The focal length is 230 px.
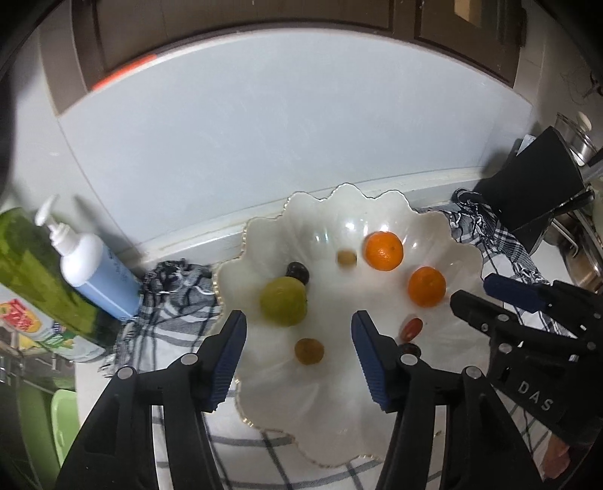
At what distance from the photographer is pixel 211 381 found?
0.069 m

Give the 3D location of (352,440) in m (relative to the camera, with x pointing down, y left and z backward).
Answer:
(0.145, -0.043, -0.137)

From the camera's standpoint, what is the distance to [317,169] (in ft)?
0.829

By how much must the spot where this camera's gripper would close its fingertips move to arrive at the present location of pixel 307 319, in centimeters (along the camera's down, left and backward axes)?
(3.1, -0.9, -10.8)

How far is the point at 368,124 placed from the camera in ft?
0.723

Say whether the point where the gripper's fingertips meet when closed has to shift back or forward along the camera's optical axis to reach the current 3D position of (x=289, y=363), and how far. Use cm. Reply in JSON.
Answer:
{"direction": "forward", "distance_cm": 7.6}

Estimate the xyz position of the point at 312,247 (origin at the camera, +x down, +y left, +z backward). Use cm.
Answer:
(-1.1, -1.7, -27.0)

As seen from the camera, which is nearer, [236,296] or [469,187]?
[236,296]

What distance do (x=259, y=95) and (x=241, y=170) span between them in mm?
81

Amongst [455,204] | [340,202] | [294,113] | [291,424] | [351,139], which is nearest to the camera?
[291,424]

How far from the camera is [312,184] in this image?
26.8 centimetres

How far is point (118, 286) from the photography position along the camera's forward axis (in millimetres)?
195

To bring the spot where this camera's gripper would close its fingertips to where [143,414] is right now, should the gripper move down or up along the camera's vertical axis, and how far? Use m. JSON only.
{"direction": "down", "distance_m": 0.018}

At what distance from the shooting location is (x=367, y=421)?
6.42 inches

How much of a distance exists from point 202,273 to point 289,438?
20.4 cm

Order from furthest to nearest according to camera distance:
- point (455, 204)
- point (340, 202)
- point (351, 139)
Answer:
point (455, 204), point (340, 202), point (351, 139)

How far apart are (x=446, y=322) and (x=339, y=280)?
13.8 centimetres

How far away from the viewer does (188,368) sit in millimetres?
69

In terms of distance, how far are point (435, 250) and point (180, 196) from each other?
297 mm

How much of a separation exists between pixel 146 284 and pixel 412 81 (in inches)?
15.51

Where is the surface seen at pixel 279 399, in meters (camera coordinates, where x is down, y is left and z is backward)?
(0.119, 0.016, -0.166)

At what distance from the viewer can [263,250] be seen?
241mm

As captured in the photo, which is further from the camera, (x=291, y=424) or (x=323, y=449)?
(x=291, y=424)

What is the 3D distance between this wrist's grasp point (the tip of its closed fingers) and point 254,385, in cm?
8.6

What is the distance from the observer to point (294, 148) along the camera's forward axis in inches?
8.73

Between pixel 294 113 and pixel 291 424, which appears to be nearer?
pixel 291 424

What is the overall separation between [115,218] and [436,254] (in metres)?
0.377
